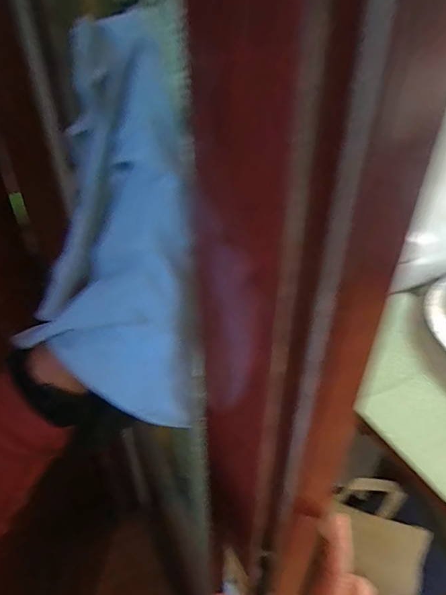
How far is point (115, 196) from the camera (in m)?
0.22
